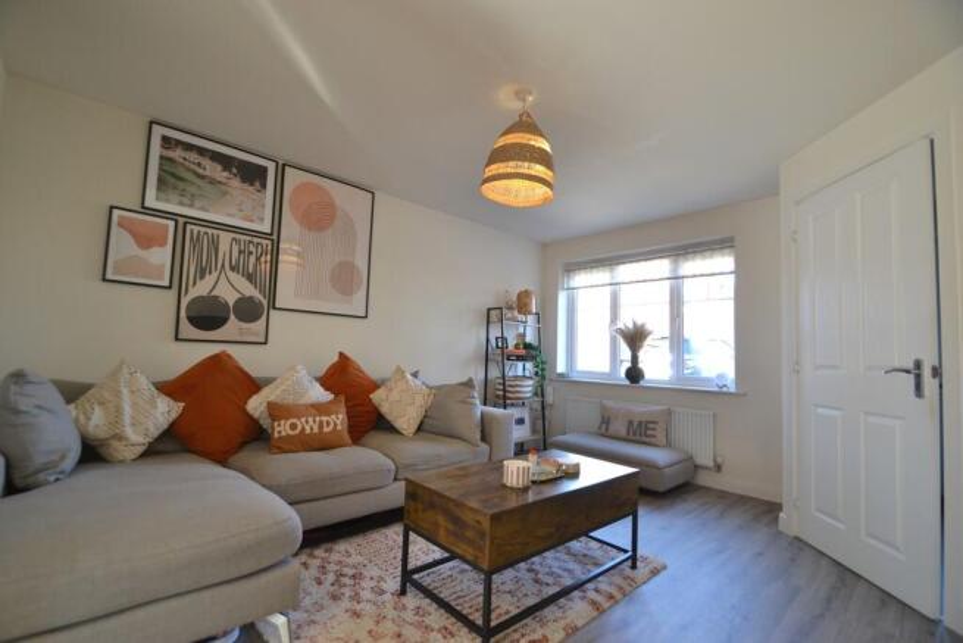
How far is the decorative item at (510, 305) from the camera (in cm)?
424.1
